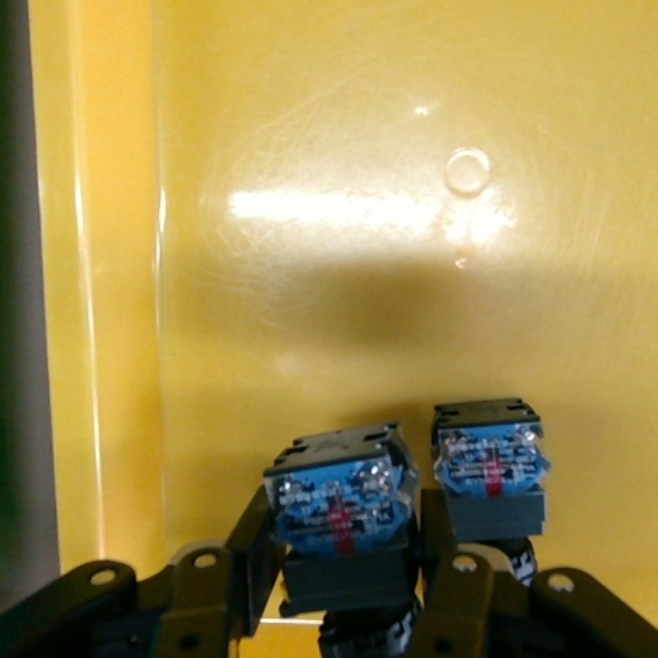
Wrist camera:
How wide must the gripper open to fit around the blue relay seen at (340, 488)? 40 millimeters
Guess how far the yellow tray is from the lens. 189 millimeters
